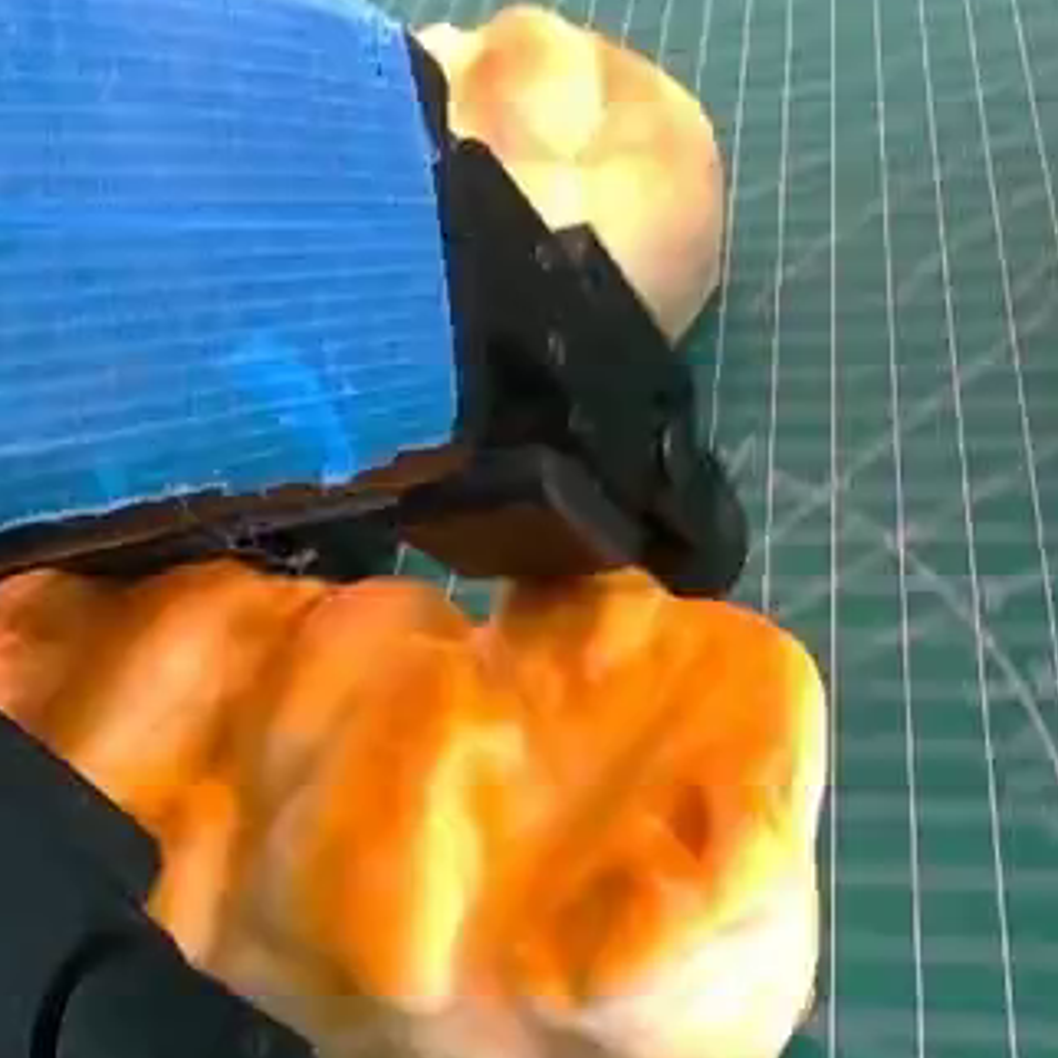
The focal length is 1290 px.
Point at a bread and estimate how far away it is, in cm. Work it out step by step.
Position in the image: (599, 136)
Endpoints: (484, 24), (721, 261)
Span in pixels = sqrt((721 - 484)^2 + (261 - 24)^2) = 335 px
Physical span ≈ 5.6 cm
Distance = focal length * physical span / span in pixels = 1290 * 5.6 / 335 = 21.6 cm
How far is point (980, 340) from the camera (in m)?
0.21
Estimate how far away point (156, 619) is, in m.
0.13
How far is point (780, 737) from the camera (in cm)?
11.8
